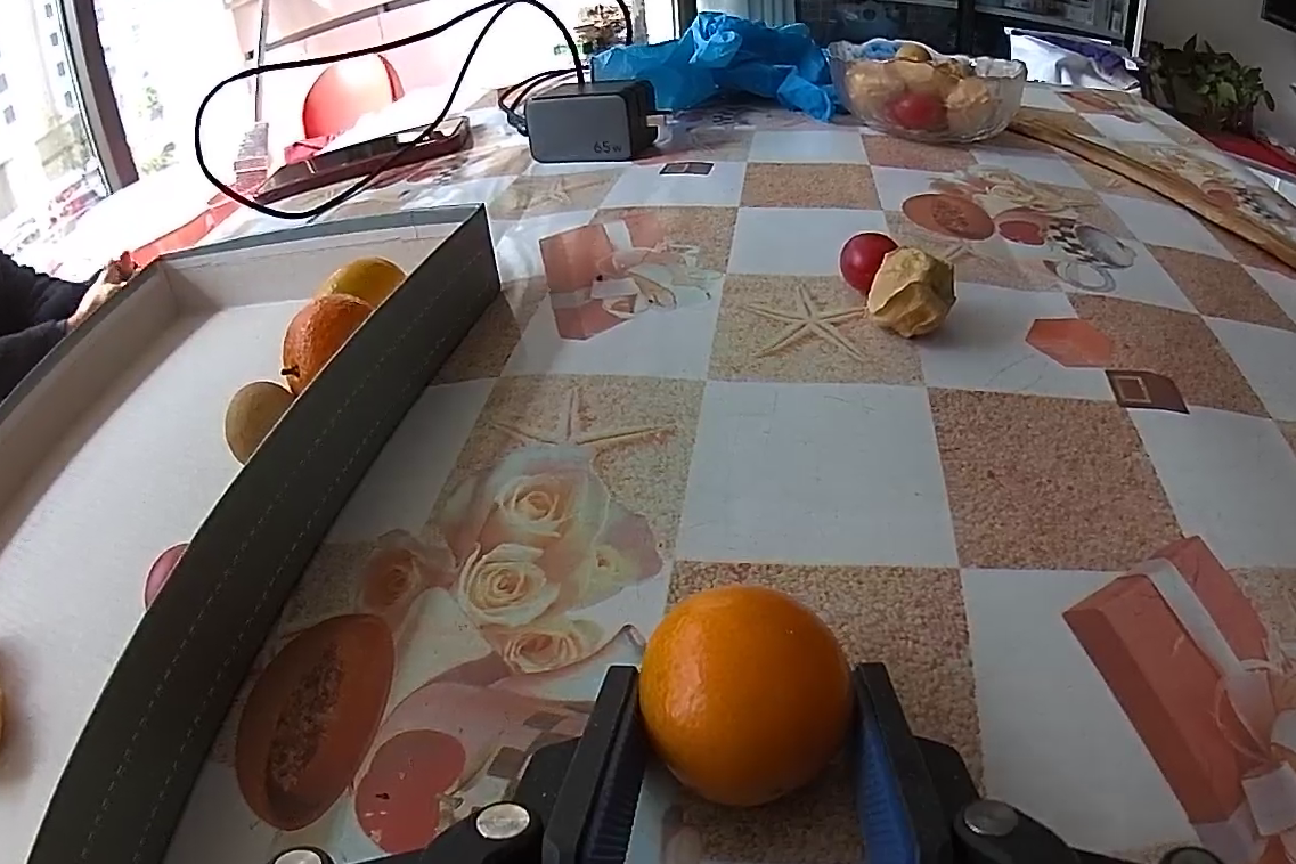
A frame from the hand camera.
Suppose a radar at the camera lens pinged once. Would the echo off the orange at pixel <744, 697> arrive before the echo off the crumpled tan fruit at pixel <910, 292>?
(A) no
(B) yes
B
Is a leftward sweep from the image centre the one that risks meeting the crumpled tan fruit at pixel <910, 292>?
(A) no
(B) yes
A
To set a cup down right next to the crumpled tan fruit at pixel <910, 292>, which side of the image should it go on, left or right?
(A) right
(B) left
A
